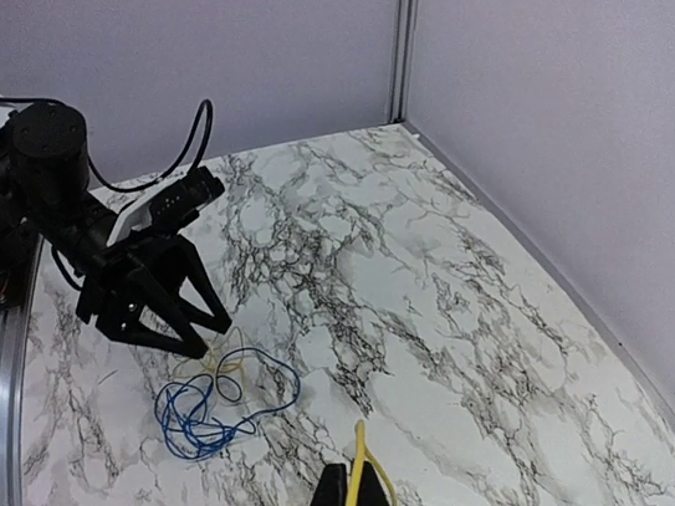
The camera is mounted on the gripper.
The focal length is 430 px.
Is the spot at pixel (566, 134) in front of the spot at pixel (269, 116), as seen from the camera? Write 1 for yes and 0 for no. 1
